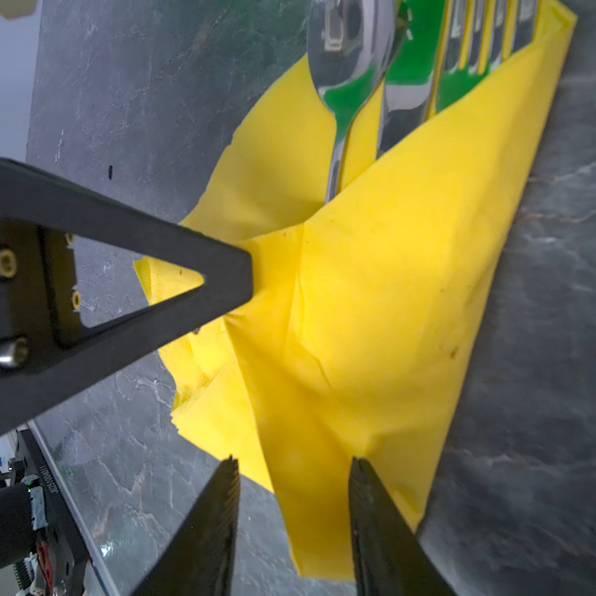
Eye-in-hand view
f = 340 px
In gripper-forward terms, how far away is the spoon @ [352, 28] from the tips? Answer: 7.3 cm
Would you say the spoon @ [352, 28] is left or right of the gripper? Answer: right
